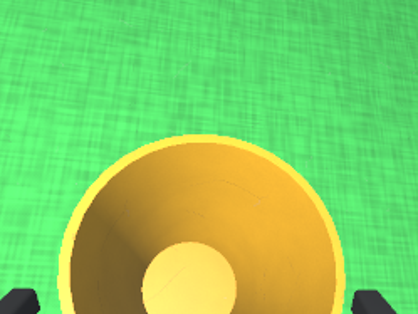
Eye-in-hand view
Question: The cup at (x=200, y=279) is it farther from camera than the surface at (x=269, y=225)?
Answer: Yep

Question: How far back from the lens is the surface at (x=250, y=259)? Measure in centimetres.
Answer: 16.0 centimetres

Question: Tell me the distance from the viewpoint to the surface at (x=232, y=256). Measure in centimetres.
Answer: 17.9 centimetres

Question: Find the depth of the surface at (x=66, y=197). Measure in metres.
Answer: 0.200 metres

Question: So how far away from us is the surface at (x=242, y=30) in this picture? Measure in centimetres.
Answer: 28.1 centimetres

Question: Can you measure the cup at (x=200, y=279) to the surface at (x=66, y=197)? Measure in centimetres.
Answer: 9.6 centimetres

